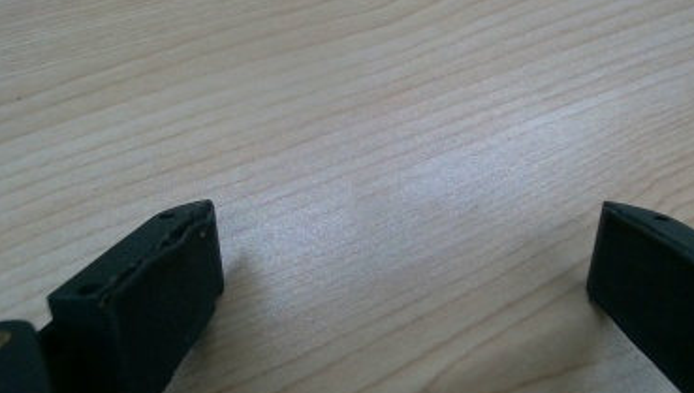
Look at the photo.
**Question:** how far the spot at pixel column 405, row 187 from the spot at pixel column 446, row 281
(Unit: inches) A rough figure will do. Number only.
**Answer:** 1

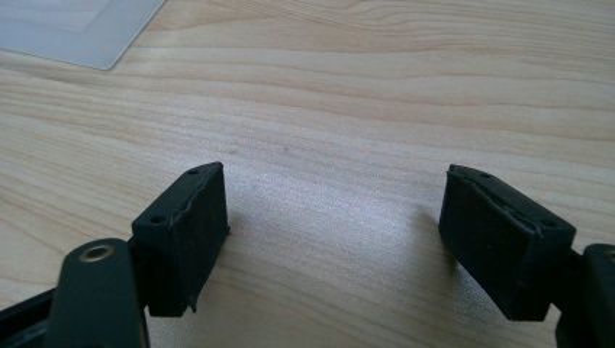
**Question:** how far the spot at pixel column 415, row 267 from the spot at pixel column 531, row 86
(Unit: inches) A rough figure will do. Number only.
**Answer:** 4

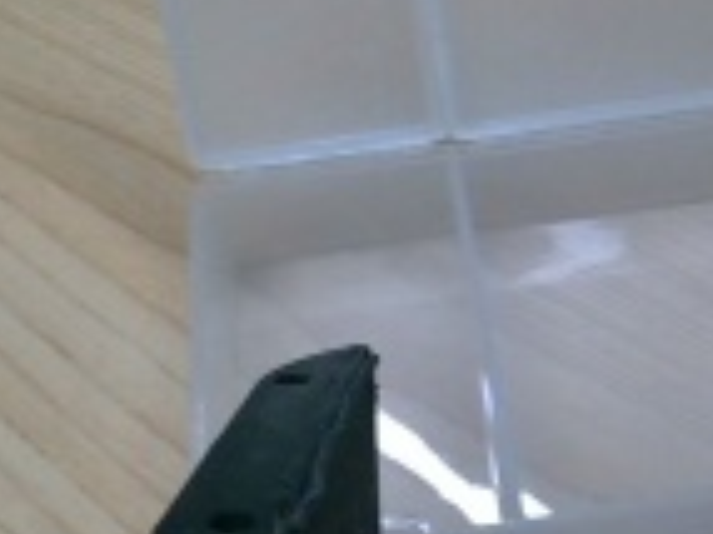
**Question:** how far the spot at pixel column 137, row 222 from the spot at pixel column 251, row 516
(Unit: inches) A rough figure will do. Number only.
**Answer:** 6

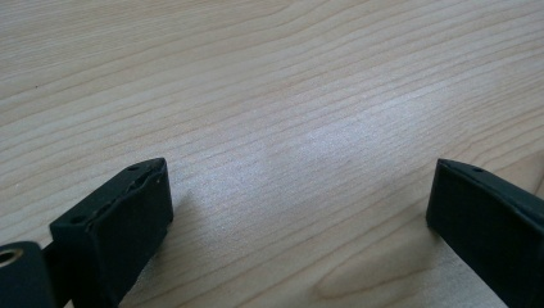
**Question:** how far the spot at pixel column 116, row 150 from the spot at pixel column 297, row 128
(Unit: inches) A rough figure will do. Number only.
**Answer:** 3

